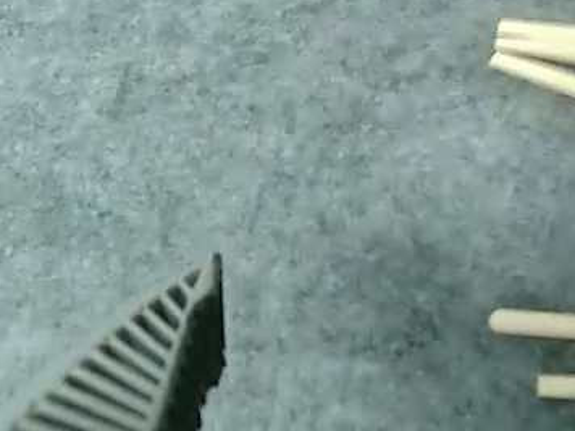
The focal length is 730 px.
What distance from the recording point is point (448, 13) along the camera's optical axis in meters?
0.193

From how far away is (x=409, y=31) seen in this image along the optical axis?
0.632 feet

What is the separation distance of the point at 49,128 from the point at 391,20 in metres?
0.097

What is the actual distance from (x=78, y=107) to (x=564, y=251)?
13.0 cm

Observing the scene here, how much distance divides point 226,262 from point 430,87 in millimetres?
69

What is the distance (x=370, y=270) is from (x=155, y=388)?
90mm

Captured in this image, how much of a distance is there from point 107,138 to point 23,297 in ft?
0.150

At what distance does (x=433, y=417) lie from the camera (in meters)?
0.171

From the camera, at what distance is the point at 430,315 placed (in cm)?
17.5

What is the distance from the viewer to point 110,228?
18.9cm

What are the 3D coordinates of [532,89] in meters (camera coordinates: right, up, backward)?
(0.062, 0.032, -0.183)

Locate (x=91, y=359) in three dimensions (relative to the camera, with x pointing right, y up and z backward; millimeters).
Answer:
(-26, -19, -100)

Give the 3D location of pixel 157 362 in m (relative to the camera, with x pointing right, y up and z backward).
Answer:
(-0.018, -0.020, -0.102)

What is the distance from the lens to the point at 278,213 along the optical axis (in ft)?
0.606

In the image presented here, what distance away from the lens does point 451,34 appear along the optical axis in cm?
19.1

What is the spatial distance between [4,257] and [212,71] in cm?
7.2

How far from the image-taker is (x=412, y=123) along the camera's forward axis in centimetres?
18.7

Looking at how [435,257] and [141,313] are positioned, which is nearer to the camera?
[141,313]

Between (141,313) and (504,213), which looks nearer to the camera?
(141,313)

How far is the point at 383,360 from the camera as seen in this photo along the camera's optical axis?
174 mm

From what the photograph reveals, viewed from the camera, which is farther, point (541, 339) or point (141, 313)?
point (541, 339)
